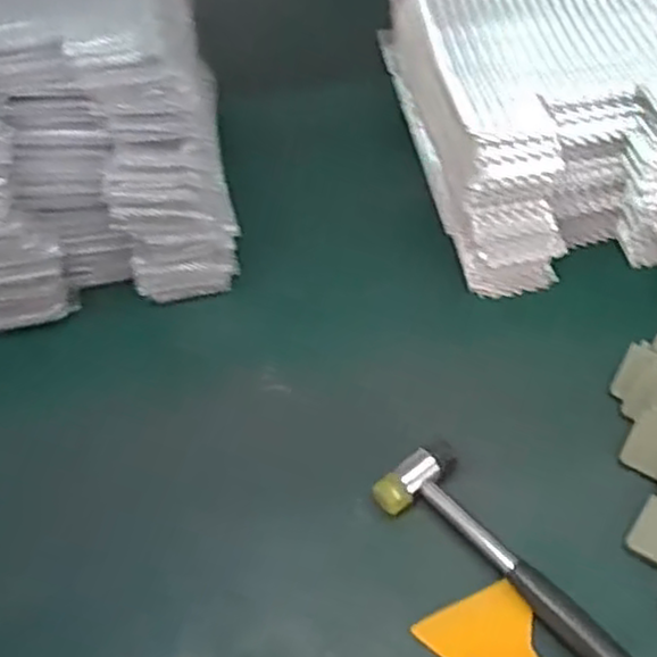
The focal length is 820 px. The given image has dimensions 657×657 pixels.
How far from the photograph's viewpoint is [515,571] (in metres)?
0.496

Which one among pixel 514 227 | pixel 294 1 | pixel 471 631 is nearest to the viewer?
pixel 471 631

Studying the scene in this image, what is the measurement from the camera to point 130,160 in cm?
62.7

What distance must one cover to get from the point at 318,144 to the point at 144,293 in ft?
0.841

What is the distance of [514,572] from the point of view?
496mm

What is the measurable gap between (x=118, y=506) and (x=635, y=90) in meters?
0.481

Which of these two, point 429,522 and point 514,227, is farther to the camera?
point 514,227

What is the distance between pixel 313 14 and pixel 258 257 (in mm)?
467

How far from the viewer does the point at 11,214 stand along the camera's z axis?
635 mm

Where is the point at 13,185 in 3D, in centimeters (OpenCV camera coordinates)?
(-22.9, -10.3, 62.5)

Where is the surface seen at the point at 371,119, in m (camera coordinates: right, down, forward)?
(0.048, -0.228, 0.909)

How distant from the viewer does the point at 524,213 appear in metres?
0.625

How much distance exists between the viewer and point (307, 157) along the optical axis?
82.8 cm

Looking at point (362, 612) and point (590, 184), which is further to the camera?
point (590, 184)

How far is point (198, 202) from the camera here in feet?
2.126

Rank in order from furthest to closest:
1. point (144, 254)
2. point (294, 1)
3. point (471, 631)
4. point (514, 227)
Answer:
point (294, 1)
point (144, 254)
point (514, 227)
point (471, 631)

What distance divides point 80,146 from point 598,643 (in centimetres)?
50.0

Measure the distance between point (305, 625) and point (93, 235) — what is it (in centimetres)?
35.9

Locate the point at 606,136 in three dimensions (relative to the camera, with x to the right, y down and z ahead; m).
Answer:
(0.218, -0.150, 0.632)

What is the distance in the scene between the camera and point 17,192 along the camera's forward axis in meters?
0.631

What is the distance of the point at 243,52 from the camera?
0.961 metres

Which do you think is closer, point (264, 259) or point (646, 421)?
point (646, 421)

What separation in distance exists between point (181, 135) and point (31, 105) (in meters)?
0.107
